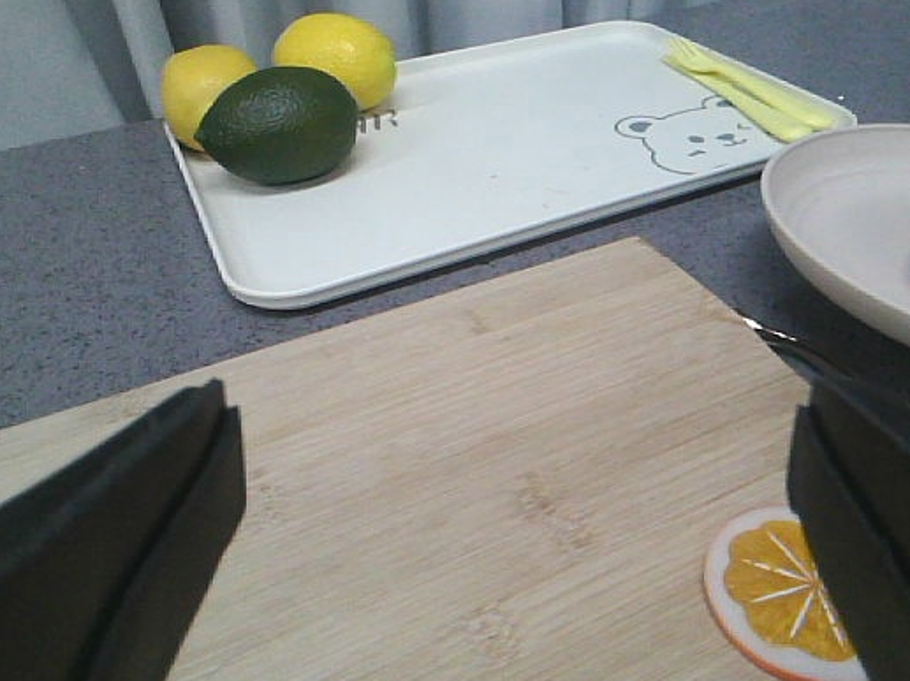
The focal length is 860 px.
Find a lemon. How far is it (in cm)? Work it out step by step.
Position in the image: (347, 46)
Endpoints: (289, 26), (394, 81)
Span in pixels = √((394 - 289)² + (81 - 26)²) = 119 px
Real span ≈ 7.5 cm
Depth = focal length · real span / span in pixels = 860 · 7.5 / 119 = 54.2 cm
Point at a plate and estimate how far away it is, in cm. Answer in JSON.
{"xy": [852, 194], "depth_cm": 45.1}
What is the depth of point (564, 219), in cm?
43.4
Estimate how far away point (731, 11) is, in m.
0.77
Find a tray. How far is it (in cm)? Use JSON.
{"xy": [527, 138], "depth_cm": 54.1}
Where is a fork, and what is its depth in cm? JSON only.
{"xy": [699, 62], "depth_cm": 62.1}
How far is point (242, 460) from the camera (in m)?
0.10
